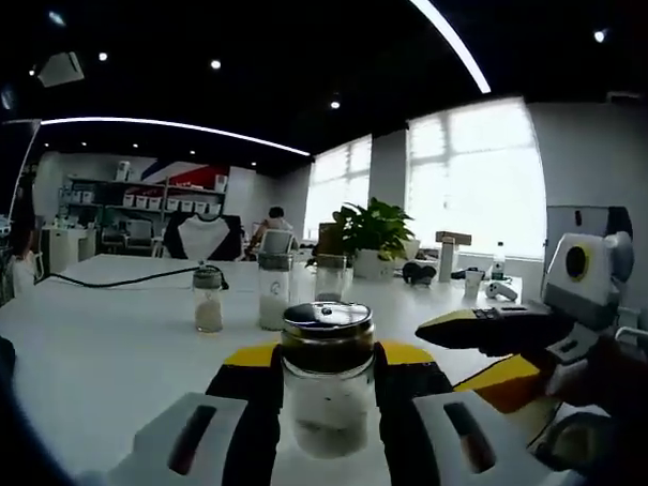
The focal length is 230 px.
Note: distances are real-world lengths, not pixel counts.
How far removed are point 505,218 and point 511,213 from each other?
0.090 meters

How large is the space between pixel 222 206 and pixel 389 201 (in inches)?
142.30

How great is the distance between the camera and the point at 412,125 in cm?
259.7

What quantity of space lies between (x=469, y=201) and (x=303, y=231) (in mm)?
3206

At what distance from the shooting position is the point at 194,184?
434.6 cm

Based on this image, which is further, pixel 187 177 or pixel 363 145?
pixel 187 177

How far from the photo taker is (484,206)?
183.7cm

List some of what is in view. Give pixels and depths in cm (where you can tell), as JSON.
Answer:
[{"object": "white tabletop", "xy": [99, 352]}, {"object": "potted plant", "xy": [372, 230], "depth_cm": 98.3}]

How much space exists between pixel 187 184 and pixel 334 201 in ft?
10.657

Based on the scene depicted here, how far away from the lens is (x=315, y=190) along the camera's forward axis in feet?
14.302

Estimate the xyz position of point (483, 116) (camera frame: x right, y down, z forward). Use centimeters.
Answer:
(178.3, -144.3, 175.6)

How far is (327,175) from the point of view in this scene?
408.8 centimetres

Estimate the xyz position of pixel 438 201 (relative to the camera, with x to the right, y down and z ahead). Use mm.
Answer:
(1299, -472, 2295)

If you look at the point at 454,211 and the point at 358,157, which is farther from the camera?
the point at 358,157

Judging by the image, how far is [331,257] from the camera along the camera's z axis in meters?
0.409

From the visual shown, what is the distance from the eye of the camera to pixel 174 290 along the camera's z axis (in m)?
0.445

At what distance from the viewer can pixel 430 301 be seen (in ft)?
1.964

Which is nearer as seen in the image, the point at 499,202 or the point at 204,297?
the point at 204,297
